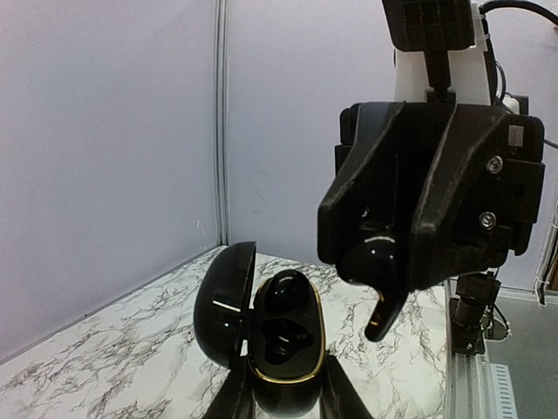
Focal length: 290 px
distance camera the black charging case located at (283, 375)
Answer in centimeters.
about 7.0 centimeters
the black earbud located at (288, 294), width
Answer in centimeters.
about 1.4 centimeters
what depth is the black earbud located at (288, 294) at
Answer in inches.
about 3.6 inches
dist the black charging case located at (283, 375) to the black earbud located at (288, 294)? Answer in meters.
about 0.027 meters
